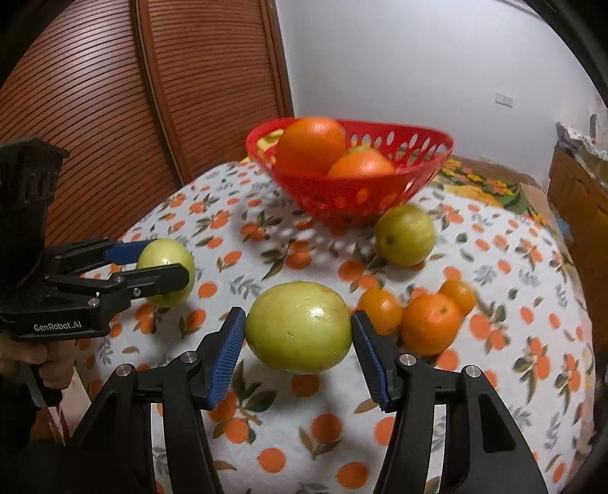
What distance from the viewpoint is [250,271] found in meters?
0.238

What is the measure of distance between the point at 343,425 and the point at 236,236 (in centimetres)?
23.8

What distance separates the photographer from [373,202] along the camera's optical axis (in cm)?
19.9

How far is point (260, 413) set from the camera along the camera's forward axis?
0.441 ft

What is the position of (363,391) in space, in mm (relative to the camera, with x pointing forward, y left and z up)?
(138, -46, -98)

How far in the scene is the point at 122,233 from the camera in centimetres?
65.8

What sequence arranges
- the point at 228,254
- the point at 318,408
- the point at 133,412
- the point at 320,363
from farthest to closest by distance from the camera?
the point at 228,254 → the point at 318,408 → the point at 320,363 → the point at 133,412

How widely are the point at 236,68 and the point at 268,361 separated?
1140mm

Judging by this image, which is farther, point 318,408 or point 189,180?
point 189,180

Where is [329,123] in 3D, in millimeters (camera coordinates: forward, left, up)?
(242, -37, 149)

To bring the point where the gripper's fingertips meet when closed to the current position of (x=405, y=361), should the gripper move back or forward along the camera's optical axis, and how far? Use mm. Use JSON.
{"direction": "back", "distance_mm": 56}

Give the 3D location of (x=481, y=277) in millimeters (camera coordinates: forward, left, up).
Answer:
(188, -192, -26)

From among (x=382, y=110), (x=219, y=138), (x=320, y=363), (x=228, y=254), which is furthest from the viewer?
(x=382, y=110)

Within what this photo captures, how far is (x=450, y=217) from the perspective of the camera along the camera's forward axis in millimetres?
262

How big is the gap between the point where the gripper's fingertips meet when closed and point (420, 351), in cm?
9.3

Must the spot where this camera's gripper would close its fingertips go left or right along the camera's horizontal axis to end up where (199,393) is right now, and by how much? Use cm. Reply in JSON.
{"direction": "left", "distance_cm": 3.4}

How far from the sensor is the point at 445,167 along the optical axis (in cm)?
98.5

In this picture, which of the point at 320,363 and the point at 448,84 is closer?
the point at 320,363

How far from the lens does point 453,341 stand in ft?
0.429

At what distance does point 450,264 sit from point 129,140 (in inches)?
35.63

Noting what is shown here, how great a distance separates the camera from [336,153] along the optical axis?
249 millimetres

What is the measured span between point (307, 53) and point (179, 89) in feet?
5.336

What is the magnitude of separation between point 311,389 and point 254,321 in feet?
0.260

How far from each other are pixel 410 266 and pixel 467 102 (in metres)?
1.996

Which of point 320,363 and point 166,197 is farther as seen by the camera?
point 166,197

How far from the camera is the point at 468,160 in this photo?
3.315 feet

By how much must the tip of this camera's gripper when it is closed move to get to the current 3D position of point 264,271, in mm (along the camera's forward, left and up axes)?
(106, 35, 16)
